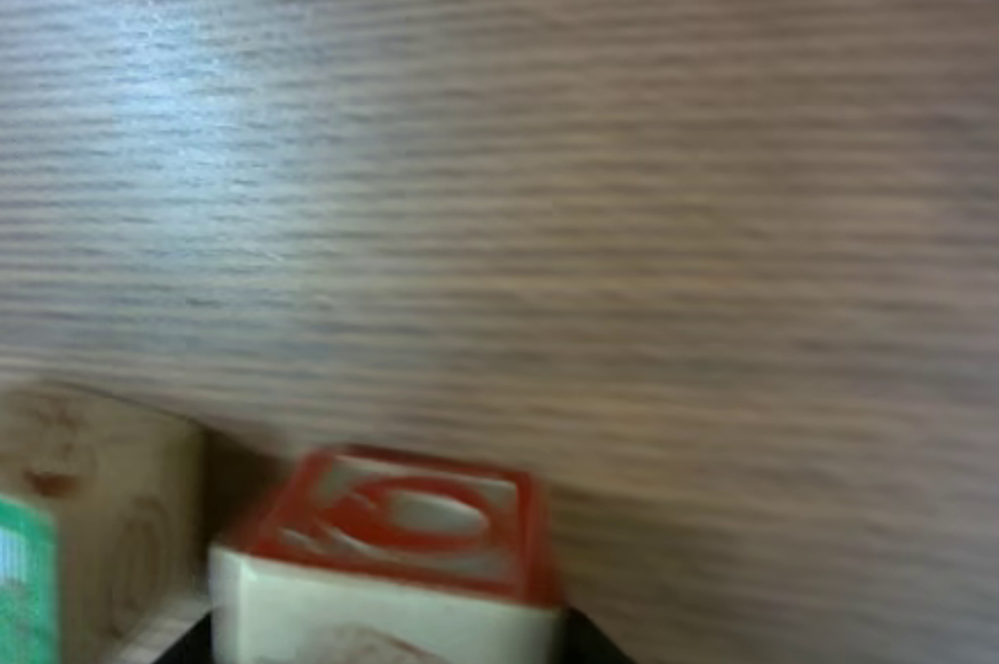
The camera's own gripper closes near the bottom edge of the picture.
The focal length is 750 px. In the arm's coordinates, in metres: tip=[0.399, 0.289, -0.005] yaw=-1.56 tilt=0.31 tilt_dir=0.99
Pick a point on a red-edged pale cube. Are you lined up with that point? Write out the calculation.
Red-edged pale cube: at (383, 578)
Going straight down, the gripper lands at: (396, 641)
Error right in the image: about 0.004 m
Error up in the image: about 0.021 m
Image right, in the arm's axes = (cos(yaw), sin(yaw)) = (cos(-1.56), sin(-1.56)) = (0.011, -1.000)
Image up, in the arm's axes = (-sin(yaw), cos(yaw)) = (1.000, 0.011)
Move = error right * image right + error up * image up = 0.004 * (0.011, -1.000) + 0.021 * (1.000, 0.011) = (0.021, -0.004) m
Goal = tip + move = (0.399, 0.289) + (0.021, -0.004) = (0.420, 0.285) m
Length of the move = sqrt(0.021^2 + (-0.004)^2) = 0.021 m
Lined up (within 0.02 m)? 0.021 >= 0.02, so no
